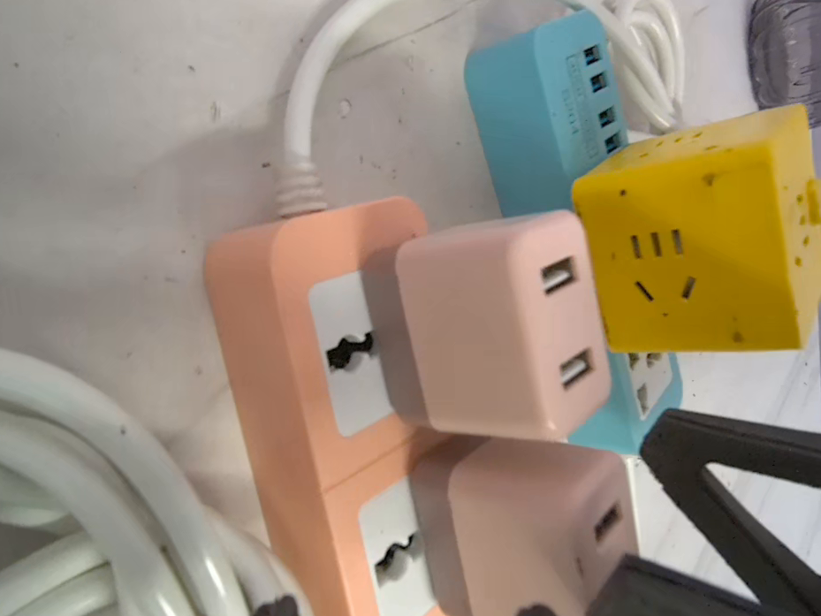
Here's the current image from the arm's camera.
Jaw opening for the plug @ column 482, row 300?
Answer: The real-world width of the plug @ column 482, row 300 is close to 5.0 centimeters.
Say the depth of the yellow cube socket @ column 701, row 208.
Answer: The yellow cube socket @ column 701, row 208 appears at a camera distance of 17.6 centimeters.
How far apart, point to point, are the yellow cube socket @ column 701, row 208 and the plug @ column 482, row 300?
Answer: The yellow cube socket @ column 701, row 208 and the plug @ column 482, row 300 are 9.2 centimeters apart.
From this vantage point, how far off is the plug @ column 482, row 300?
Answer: In camera coordinates, the plug @ column 482, row 300 has a depth of 12.3 centimeters.
